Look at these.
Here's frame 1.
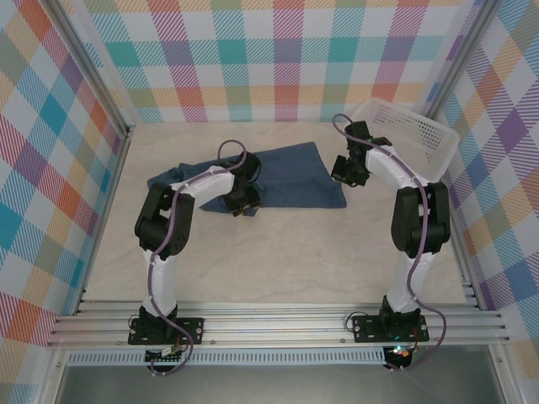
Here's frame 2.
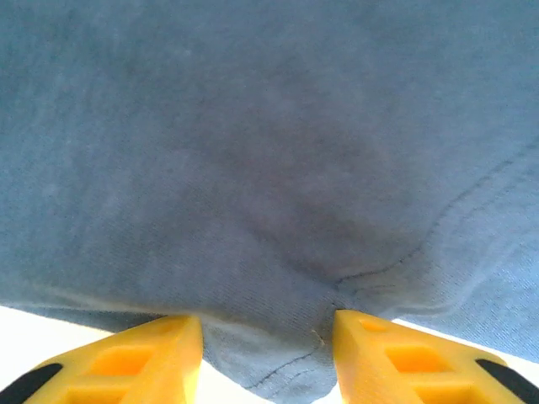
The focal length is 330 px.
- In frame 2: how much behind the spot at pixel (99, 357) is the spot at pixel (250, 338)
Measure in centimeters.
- 2.1 cm
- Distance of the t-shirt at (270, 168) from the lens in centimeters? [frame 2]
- 8.3 cm
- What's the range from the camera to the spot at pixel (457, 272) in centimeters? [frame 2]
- 9.0 cm
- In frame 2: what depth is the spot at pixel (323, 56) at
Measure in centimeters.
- 7.6 cm
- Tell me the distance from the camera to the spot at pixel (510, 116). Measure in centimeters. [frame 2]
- 8.7 cm
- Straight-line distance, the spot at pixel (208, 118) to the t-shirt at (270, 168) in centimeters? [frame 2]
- 1.9 cm
